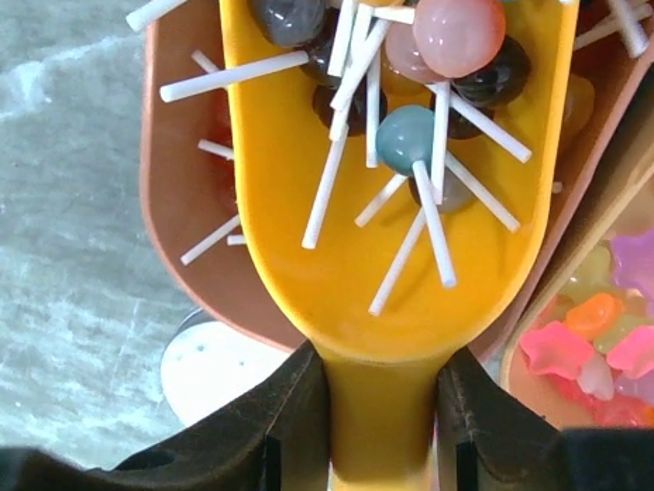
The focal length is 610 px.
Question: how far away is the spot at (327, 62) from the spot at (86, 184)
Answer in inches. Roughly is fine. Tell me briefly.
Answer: Looks like 6 in.

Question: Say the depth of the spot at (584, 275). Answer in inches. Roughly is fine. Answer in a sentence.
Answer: I'd say 7 in.

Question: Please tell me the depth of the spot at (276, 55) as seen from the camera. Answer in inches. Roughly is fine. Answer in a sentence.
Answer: The spot at (276, 55) sits about 5 in away.

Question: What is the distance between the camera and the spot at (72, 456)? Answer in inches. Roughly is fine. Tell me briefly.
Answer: Depth: 13 in.

